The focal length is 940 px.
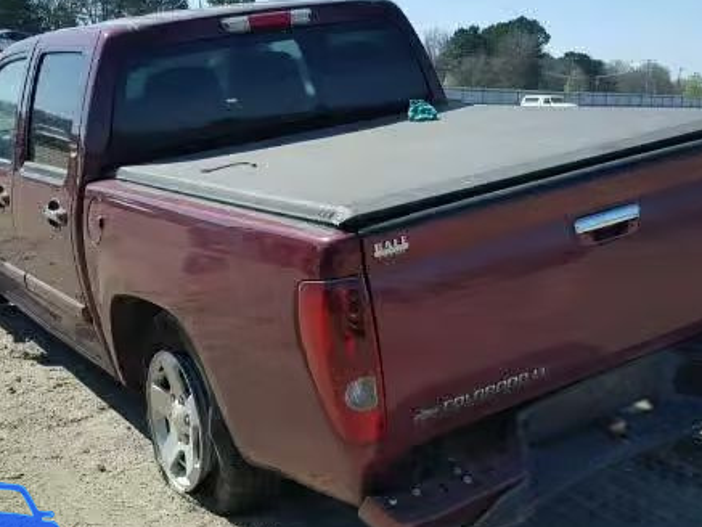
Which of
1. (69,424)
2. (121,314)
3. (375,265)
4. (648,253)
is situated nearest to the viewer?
(375,265)

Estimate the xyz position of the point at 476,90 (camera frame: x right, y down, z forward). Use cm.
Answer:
(787, -1085, 5866)

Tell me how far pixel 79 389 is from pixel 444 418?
3.23m

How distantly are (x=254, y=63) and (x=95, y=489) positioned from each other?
2.13 metres

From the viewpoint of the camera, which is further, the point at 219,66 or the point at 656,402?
the point at 219,66

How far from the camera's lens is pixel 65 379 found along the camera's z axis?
561 cm

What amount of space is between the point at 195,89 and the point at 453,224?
2173 mm

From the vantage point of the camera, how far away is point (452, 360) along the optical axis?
276 centimetres

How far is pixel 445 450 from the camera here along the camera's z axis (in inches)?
113

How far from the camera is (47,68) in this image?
496 centimetres

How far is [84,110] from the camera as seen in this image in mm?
4290

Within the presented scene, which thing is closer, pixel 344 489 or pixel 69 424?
pixel 344 489

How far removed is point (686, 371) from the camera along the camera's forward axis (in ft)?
10.9

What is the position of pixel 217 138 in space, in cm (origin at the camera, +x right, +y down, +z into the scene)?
(-63, -59, 445)

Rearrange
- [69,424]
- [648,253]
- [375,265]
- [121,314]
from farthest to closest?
[69,424]
[121,314]
[648,253]
[375,265]

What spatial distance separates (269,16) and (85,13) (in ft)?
231

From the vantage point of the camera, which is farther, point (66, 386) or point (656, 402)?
point (66, 386)

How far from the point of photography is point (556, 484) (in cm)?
288

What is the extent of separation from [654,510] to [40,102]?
140 inches

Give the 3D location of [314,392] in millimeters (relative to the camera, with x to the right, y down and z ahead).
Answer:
(-106, 372, 2725)

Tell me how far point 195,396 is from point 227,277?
0.76m

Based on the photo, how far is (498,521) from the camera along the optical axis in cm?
279

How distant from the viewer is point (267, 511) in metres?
3.88
